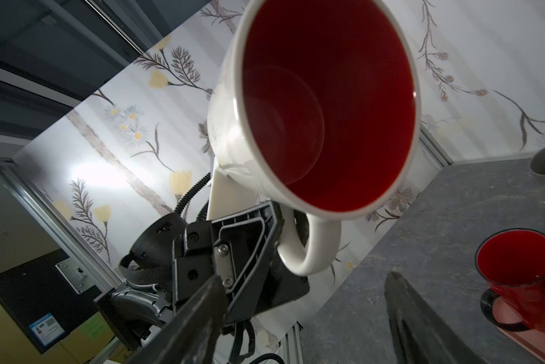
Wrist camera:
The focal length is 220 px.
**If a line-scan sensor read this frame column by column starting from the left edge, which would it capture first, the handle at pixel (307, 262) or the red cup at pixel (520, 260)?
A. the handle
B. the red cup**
A. the handle

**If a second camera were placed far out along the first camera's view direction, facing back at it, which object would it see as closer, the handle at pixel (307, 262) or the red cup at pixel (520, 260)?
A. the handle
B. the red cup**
B. the red cup

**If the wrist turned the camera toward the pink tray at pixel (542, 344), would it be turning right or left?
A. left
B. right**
B. right

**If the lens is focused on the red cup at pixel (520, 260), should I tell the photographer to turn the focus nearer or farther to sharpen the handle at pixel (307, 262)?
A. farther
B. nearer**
B. nearer

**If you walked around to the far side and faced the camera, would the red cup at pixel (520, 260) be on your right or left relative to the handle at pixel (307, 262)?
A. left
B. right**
A. left

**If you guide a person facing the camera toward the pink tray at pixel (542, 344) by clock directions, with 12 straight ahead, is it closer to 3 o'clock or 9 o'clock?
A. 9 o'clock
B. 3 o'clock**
A. 9 o'clock

